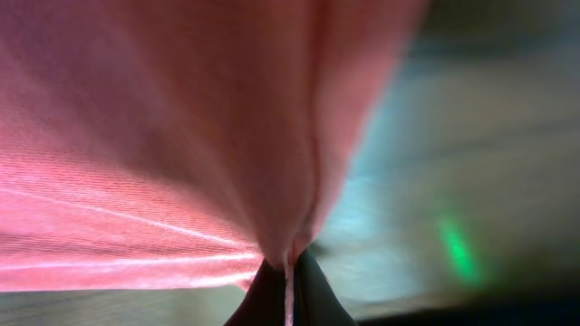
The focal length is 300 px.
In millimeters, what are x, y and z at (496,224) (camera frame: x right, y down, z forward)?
(72, 21, 100)

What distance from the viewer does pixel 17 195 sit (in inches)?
3.51

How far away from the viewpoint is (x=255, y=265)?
0.379 feet

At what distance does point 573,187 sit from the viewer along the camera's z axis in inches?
3.41

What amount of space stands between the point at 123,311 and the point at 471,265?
0.16 meters

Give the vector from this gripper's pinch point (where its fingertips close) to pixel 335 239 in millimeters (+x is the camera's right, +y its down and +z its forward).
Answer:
(17, -7, 10)

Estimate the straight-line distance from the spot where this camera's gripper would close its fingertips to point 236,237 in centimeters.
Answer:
2.2

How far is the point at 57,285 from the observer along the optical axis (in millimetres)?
122

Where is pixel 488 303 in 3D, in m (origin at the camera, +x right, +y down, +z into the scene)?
(0.107, 0.075, 0.154)

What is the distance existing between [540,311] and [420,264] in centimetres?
10.2

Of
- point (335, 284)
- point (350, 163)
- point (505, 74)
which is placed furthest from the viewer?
point (335, 284)

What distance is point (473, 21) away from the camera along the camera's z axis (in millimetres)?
53

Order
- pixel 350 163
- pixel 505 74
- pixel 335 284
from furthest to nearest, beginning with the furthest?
pixel 335 284 > pixel 350 163 > pixel 505 74

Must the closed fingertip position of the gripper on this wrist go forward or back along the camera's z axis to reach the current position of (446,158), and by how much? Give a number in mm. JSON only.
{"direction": "back", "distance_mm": 19}

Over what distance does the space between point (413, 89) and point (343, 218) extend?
0.158 ft

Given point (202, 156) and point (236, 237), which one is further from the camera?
point (236, 237)

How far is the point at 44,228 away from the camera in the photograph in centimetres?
9.9

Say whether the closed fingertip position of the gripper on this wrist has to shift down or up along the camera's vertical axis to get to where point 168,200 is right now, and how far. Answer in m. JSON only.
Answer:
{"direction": "up", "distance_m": 0.022}

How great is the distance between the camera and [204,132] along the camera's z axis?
8.0 cm

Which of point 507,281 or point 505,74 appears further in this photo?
point 507,281

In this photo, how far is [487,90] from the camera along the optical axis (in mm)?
61

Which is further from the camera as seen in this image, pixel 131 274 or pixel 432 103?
pixel 131 274

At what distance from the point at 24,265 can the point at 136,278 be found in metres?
0.04

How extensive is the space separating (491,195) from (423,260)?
0.04 meters

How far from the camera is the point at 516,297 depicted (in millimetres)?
149

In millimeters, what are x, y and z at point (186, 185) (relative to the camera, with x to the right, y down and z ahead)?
(-31, 7, 91)

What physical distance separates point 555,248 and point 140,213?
6.10 inches
